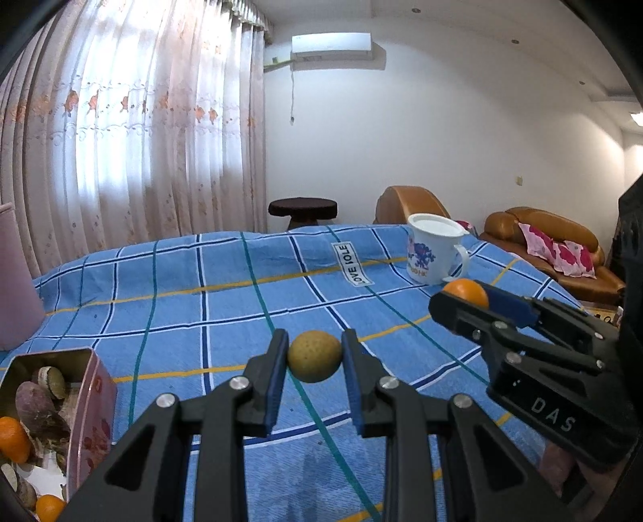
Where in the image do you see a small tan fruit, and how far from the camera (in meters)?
[314,356], 0.105 meters

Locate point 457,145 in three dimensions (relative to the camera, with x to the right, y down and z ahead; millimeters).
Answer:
(1463, -1327, 1945)

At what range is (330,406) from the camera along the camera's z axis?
0.584 ft

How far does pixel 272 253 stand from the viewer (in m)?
0.374

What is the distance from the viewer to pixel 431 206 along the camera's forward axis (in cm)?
124.1

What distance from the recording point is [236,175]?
1.894 m

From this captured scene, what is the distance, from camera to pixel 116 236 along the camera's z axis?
91.3 centimetres

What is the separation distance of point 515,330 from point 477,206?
108.77 inches

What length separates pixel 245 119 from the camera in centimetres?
180.8

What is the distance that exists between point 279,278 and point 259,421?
0.305 metres

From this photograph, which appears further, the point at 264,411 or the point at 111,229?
the point at 111,229

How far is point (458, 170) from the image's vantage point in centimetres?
205.3

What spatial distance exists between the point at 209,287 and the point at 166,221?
113.8 centimetres

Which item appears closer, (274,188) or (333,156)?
(333,156)

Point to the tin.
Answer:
(87, 386)

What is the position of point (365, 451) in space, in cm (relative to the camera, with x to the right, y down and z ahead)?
(3.6, 12.5, 13.8)

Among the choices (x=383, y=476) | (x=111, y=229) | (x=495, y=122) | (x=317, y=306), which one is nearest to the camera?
(x=383, y=476)

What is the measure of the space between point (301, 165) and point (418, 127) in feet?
4.184

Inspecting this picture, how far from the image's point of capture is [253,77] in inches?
68.07
